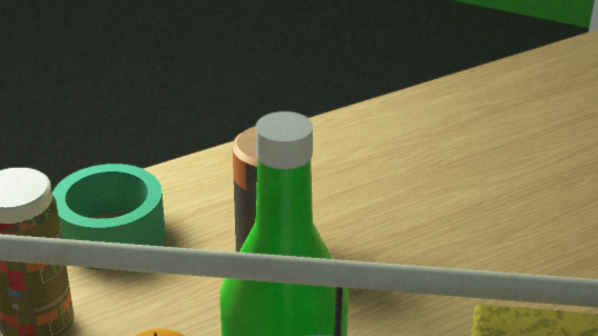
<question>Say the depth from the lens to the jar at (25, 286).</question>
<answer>approx. 0.76 meters</answer>
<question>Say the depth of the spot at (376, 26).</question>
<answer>approx. 2.90 meters</answer>
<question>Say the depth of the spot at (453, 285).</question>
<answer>approx. 0.40 meters</answer>
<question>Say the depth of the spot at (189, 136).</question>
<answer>approx. 2.39 meters</answer>
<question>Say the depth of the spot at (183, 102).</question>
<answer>approx. 2.53 meters</answer>
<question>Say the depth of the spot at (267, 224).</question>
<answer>approx. 0.54 meters</answer>
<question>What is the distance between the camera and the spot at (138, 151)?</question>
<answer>approx. 2.33 meters</answer>
